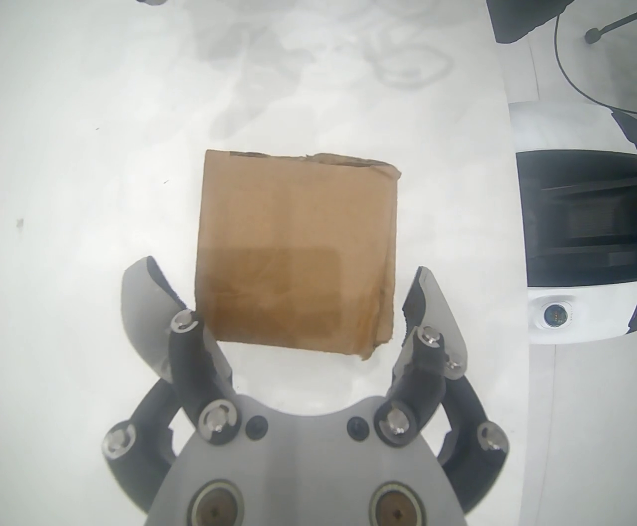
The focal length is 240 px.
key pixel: Key not visible.
